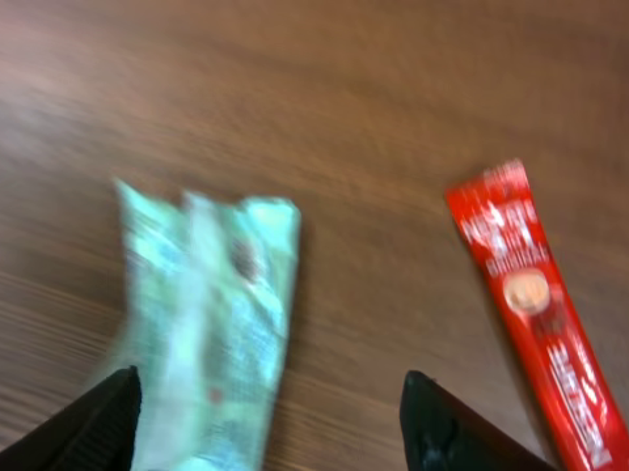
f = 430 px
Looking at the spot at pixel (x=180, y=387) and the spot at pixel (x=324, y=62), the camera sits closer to the spot at pixel (x=180, y=387).
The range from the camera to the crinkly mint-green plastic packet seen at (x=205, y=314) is 18.5 centimeters.
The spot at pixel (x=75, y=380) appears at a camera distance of 17.5 centimeters.
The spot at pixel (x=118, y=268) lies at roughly 18.4 centimeters from the camera.
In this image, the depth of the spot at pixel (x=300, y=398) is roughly 18.3 centimeters.
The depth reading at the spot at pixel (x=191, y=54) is 20.4 centimeters.
